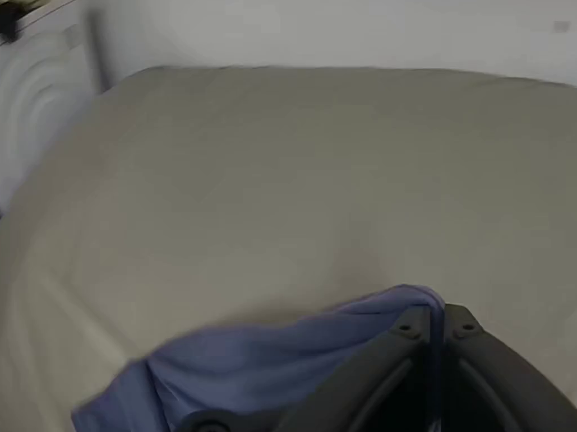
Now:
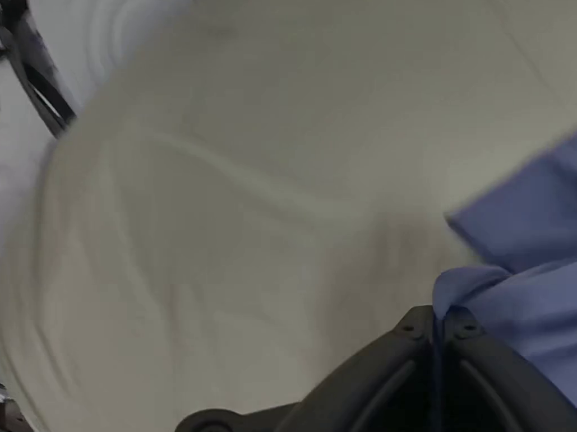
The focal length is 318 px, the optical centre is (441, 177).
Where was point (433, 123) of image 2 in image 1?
[235, 302]
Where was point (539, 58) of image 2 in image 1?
[359, 208]
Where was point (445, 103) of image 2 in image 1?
[249, 279]
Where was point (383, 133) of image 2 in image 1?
[197, 310]
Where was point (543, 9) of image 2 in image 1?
[396, 128]
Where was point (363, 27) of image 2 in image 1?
[210, 173]
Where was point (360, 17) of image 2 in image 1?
[212, 158]
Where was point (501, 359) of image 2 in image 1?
on the gripper
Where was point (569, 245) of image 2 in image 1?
out of view
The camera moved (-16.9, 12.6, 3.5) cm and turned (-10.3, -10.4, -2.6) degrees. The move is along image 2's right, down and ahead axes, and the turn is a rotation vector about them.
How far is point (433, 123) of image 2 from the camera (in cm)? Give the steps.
Match in image 1: (235, 302)
Lens distortion: too large to triangulate
Depth ~ 31.1 cm
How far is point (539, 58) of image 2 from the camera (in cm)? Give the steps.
Match in image 1: (359, 208)
Lens distortion: too large to triangulate
Depth ~ 40.8 cm
